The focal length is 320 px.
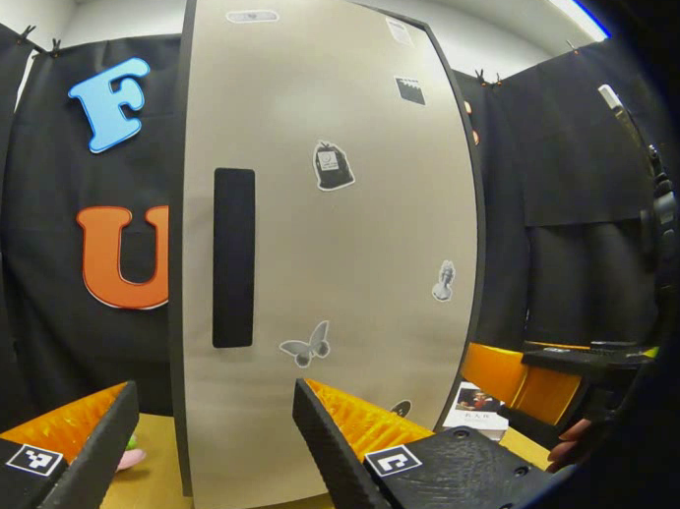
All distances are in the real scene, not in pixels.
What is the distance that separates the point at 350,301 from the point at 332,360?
0.078 meters

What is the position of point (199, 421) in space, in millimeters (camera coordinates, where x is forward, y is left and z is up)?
(283, 138, -217)

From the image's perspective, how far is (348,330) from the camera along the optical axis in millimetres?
344

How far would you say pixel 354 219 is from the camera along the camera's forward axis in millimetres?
340

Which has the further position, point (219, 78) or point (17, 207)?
point (17, 207)

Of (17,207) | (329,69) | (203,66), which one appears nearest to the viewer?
(203,66)

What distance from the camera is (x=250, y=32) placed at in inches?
11.45

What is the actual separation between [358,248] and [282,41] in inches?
11.80

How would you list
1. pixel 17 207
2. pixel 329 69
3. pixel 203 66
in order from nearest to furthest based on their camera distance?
1. pixel 203 66
2. pixel 329 69
3. pixel 17 207

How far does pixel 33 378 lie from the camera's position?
0.526 m

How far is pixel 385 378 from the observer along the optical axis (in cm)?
37.3

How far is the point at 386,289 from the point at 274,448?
26.0 cm

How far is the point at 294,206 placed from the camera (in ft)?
1.024

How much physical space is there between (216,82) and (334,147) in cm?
15.5

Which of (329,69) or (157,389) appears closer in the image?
(329,69)

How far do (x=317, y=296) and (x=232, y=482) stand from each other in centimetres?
32.1

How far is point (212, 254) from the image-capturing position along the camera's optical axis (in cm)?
28.0

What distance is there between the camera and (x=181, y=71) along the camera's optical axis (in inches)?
10.40

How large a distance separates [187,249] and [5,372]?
835 mm

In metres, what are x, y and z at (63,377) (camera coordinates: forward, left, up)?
(0.571, 0.738, -0.429)

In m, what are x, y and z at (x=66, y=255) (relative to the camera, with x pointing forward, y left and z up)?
(0.573, 0.679, -0.009)

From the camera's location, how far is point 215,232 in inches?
11.03

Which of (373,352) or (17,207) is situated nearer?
(373,352)
